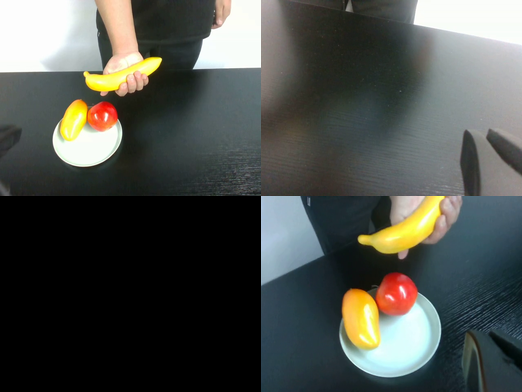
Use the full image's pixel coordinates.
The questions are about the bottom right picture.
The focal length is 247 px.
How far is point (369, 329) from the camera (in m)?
0.42
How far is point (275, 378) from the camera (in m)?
0.43
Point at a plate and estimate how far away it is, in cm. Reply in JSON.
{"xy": [424, 347], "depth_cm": 43.8}
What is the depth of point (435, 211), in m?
0.32
